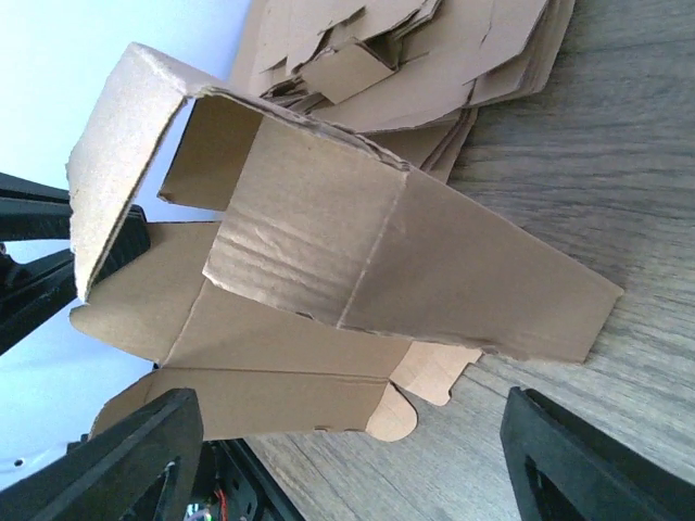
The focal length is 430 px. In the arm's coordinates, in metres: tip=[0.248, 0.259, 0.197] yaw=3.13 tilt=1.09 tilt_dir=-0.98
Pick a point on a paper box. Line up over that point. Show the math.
Paper box: pixel (337, 236)
Where the gripper would land: (624, 424)
Offset right in the picture ≈ -0.002 m
Offset up in the picture ≈ 0.043 m
Picture right, in the arm's axes = (cos(yaw), sin(yaw)) = (cos(3.13), sin(3.13)) = (-1.000, 0.012)
Picture up, in the arm's axes = (-sin(yaw), cos(yaw)) = (-0.012, -1.000)
Move = offset right * picture right + offset up * picture up = -0.002 * (-1.000, 0.012) + 0.043 * (-0.012, -1.000) = (0.001, -0.043) m
New position = tip + move = (0.248, 0.259) + (0.001, -0.043) = (0.249, 0.216) m
Length of the move = sqrt(0.001^2 + (-0.043)^2) = 0.043 m
Lined up before the move (within 0.02 m)? 0.043 >= 0.02, so no
